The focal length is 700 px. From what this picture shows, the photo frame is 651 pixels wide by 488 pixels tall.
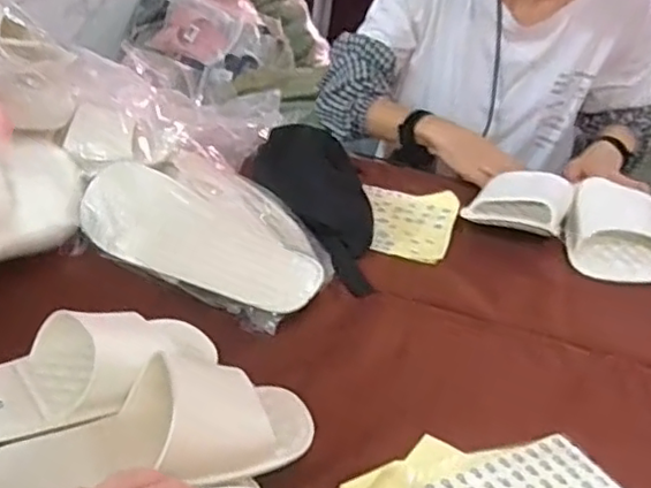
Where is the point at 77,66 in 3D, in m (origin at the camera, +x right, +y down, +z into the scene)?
(-0.331, -0.237, 0.903)

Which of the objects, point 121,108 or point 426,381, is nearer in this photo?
point 426,381

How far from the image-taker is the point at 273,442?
48.6 centimetres

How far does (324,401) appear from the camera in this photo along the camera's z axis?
0.589 meters

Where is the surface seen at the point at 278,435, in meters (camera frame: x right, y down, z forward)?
(-0.035, 0.139, 0.495)

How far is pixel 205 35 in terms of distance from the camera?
2738 millimetres

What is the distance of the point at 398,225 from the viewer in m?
0.903

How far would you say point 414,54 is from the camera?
1.170m

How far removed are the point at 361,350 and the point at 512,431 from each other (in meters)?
0.145

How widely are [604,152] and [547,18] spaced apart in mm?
224

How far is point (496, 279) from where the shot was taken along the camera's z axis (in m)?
0.825

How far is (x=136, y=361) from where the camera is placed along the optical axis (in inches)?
20.21

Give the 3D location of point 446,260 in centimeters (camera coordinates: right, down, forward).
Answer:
(13.5, 2.1, 84.1)

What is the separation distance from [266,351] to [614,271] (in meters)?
0.458

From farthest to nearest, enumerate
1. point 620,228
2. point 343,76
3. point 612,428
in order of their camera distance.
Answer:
point 343,76 → point 620,228 → point 612,428

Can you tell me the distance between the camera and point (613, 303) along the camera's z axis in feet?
2.669

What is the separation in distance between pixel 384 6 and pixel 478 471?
32.16 inches

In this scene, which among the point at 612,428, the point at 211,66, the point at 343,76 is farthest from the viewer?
the point at 211,66

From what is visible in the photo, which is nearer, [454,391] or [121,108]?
[454,391]

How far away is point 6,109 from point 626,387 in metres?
0.679

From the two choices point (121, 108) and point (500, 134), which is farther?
point (500, 134)

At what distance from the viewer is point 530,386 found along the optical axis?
66.2 centimetres

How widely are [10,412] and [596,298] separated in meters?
0.627
